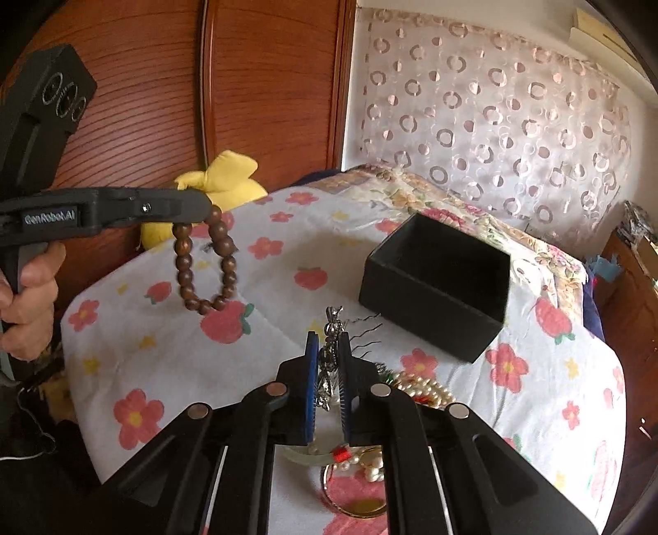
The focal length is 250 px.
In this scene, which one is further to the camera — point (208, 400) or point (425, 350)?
point (425, 350)

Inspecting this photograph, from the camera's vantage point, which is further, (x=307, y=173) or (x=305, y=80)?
(x=307, y=173)

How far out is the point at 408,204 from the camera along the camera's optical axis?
1042 millimetres

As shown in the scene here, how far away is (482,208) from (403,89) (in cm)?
113.6

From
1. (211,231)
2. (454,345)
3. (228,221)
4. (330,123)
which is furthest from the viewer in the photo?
(330,123)

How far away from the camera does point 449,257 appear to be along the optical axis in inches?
10.92

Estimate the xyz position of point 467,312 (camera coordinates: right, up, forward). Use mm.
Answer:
(105, -26, 170)

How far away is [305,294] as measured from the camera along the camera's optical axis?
9.87 inches

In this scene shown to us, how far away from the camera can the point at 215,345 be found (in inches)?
7.76

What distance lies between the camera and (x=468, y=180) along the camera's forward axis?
1.65 metres

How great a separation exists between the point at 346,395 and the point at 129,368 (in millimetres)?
208

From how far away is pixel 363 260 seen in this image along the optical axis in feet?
0.98

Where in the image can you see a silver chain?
[329, 366]

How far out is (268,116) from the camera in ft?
2.68

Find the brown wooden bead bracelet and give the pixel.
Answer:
(208,264)

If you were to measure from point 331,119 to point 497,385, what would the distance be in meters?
1.30

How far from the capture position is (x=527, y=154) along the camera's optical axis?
1228mm

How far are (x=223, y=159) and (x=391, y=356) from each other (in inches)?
23.68

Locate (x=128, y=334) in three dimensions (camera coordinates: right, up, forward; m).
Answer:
(-0.199, -0.057, 0.190)
